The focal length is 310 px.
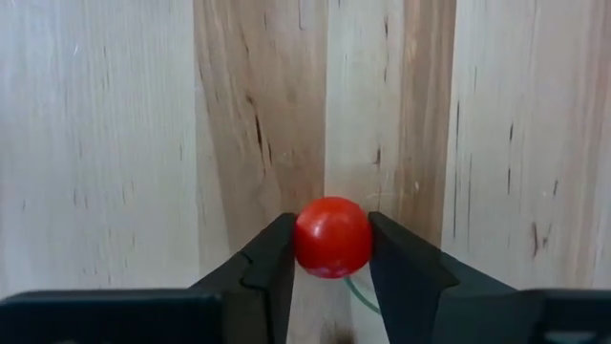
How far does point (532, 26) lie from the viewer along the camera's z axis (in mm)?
107

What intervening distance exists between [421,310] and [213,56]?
94mm

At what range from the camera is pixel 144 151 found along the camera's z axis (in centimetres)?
10.3

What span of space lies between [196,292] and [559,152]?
13.3 centimetres

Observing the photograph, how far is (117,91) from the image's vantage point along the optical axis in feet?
0.330

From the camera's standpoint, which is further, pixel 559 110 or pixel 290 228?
pixel 559 110

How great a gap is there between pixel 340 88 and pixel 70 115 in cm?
9.0

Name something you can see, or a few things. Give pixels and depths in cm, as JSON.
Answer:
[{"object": "small red round berry", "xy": [332, 237], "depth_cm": 9.1}, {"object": "thin green stem", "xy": [359, 294], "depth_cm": 11.4}]

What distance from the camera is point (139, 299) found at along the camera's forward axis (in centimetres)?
3.4

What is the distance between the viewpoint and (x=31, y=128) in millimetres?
100

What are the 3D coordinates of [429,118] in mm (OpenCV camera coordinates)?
(43, -20, 108)

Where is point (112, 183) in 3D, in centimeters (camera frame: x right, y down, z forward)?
(-6.6, 0.3, 10.4)

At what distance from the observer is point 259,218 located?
0.355ft

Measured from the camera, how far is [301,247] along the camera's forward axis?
0.094 metres

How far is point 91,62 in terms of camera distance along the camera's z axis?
9.9 centimetres

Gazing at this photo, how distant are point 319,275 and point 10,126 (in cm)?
11.1
